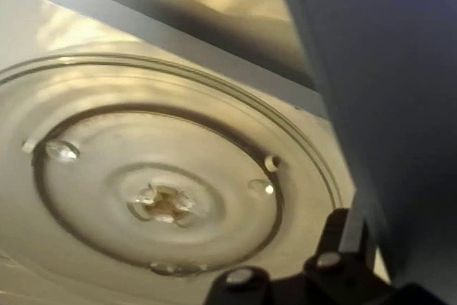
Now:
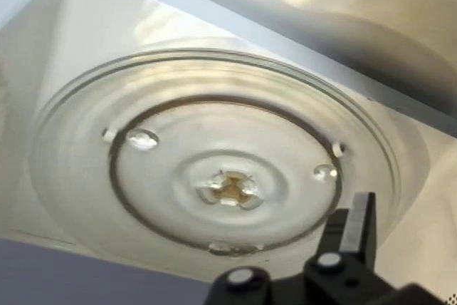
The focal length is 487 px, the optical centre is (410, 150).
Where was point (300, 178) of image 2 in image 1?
[235, 194]
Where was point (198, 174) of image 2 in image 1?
[128, 188]
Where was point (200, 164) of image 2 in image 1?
[129, 178]
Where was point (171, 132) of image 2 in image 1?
[94, 144]
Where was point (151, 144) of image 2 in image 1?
[72, 156]
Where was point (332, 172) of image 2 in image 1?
[268, 188]
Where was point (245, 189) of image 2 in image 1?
[179, 206]
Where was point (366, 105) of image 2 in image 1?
[294, 114]
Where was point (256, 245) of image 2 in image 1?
[200, 265]
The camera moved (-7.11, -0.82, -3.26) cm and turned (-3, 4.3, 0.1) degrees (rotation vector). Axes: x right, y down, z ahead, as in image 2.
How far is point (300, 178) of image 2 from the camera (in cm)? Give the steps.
Match in image 1: (235, 194)
Lens distortion: small
Corrected for the turn = (235, 194) rotated by (3, -4.3, -0.1) degrees = (193, 170)
Disparity in x = 193 - 300 = -107 px
Pixels from centre = 193 - 410 = -217 px
Depth = (focal length · move right - pixels from centre · move ahead) / disparity = (487 · (-7.11) - (-217) · (-3.26)) / (-107) = (-3462.57 - 707.42) / (-107) = -4169.99 / (-107) = 39.0 cm
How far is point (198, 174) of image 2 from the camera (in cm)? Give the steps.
Match in image 1: (128, 188)
Lens distortion: small
Corrected for the turn = (128, 188) rotated by (3, -4.3, -0.1) degrees = (78, 164)
Disparity in x = 78 - 198 = -120 px
Pixels from centre = 78 - 410 = -332 px
Depth = (focal length · move right - pixels from centre · move ahead) / disparity = (487 · (-7.11) - (-332) · (-3.26)) / (-120) = (-3462.57 - 1082.32) / (-120) = -4544.89 / (-120) = 37.9 cm
